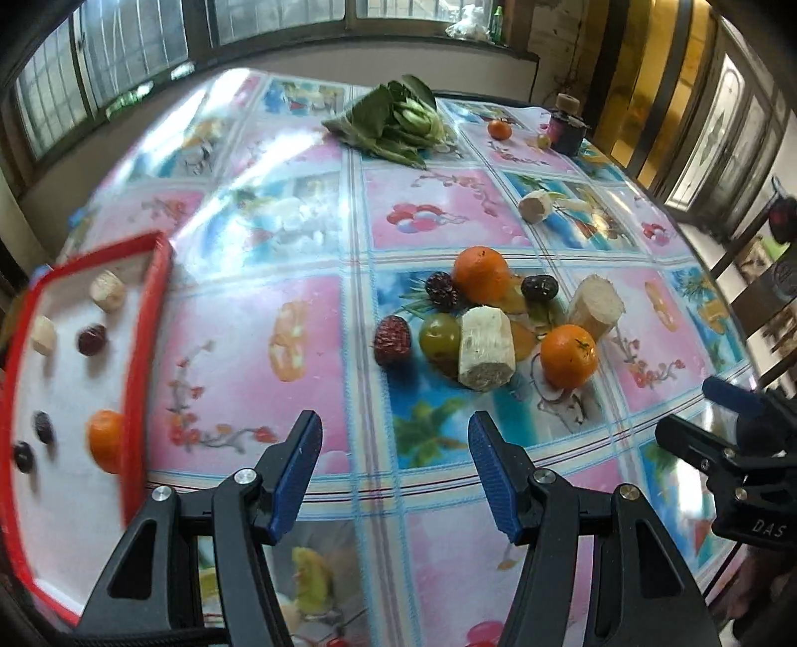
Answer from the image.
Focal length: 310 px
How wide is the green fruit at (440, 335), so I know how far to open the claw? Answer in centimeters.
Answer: 2.2 cm.
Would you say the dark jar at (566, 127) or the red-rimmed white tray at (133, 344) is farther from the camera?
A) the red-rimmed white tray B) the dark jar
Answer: B
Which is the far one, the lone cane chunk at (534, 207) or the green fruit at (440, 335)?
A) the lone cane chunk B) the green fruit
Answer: A
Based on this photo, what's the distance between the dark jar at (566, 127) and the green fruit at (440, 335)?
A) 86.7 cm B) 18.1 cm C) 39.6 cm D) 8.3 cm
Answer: C
